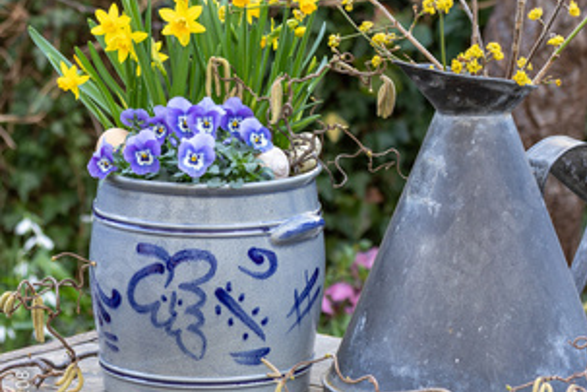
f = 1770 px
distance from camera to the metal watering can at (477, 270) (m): 1.40
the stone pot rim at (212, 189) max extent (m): 0.18
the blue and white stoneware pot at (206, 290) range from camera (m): 1.41
